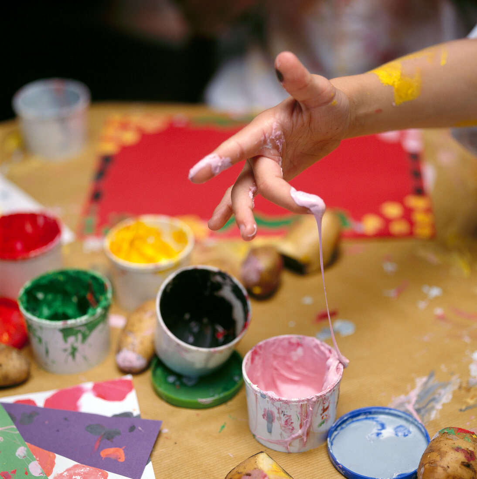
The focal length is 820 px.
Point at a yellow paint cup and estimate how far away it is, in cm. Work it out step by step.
Position in the image: (146, 255)
Edges: (115, 298), (176, 218)
Apparent size = sqrt((176 - 115)^2 + (298 - 218)^2) = 101 px
Real size: about 8.5 cm
Distance from the camera = focal length * real size / apparent size = 820 * 8.5 / 101 = 69.0 cm
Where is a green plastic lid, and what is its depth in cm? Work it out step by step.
Position in the image: (198, 385)
Edges: (154, 387), (243, 381)
Apparent size = sqrt((243 - 154)^2 + (387 - 381)^2) = 89 px
Real size: about 6.7 cm
Distance from the camera = focal length * real size / apparent size = 820 * 6.7 / 89 = 61.7 cm
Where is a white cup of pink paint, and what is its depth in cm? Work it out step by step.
Position in the image: (292, 392)
Edges: (289, 451), (294, 335)
Apparent size = sqrt((294 - 289)^2 + (451 - 335)^2) = 116 px
Real size: about 8.1 cm
Distance from the camera = focal length * real size / apparent size = 820 * 8.1 / 116 = 57.3 cm
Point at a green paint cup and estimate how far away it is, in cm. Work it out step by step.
Position in the image: (67, 319)
Edges: (64, 269), (72, 373)
Apparent size = sqrt((72 - 64)^2 + (373 - 269)^2) = 104 px
Real size: about 8.1 cm
Distance from the camera = focal length * real size / apparent size = 820 * 8.1 / 104 = 63.9 cm
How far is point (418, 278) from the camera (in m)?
0.73
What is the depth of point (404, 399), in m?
0.61
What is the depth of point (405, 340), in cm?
66.1
